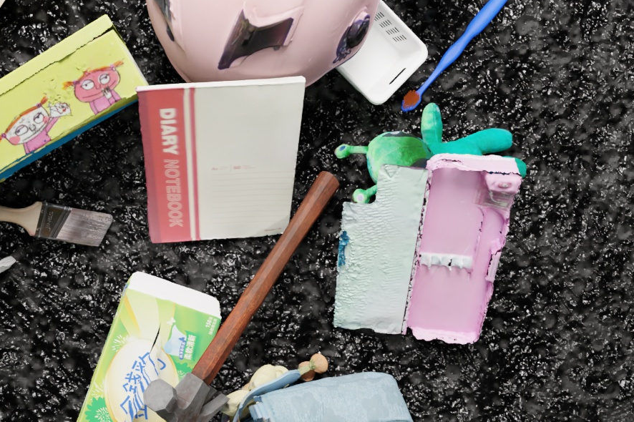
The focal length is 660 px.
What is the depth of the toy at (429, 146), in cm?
70.1
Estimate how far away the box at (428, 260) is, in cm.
67.1
